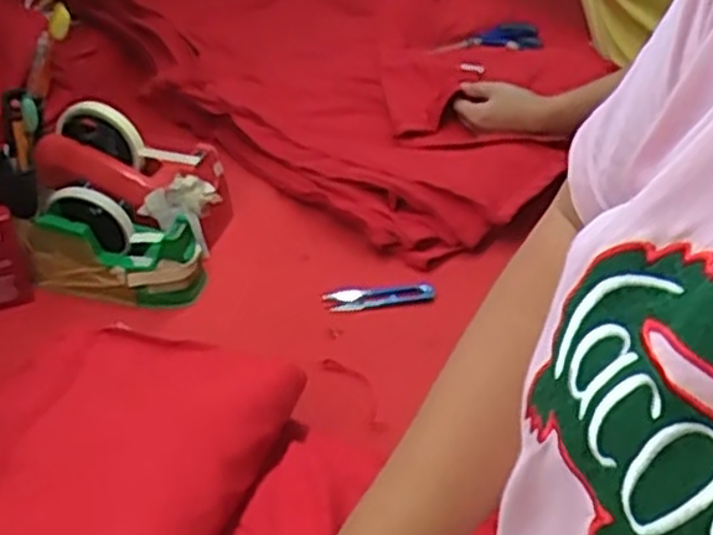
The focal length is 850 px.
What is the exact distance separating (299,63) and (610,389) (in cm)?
90.3

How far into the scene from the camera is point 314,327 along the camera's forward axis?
0.78 m

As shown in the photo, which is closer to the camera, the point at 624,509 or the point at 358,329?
the point at 624,509

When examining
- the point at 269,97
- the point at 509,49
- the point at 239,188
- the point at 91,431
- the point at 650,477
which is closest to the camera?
the point at 650,477

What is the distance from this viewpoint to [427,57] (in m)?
1.14

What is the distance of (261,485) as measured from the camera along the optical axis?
1.869ft

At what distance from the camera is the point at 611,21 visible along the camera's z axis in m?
1.06

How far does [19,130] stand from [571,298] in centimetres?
57.5

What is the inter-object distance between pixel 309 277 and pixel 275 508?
12.59 inches

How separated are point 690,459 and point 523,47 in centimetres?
100.1

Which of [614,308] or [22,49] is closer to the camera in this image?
[614,308]

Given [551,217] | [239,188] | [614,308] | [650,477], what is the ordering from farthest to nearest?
1. [239,188]
2. [551,217]
3. [614,308]
4. [650,477]

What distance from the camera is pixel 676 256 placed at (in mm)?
253

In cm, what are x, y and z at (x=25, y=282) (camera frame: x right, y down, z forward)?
(-29.9, 1.4, 77.8)

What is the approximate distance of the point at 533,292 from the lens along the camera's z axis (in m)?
0.46

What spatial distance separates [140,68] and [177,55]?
0.08 m

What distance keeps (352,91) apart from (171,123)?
0.23m

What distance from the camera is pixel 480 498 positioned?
0.42 metres

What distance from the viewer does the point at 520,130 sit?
3.206ft

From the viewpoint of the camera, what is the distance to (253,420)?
0.58 m

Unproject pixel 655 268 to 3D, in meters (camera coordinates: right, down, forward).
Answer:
(0.091, 0.000, 0.257)

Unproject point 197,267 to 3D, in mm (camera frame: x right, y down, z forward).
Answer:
(-148, 0, 799)

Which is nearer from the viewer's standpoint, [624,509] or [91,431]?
[624,509]
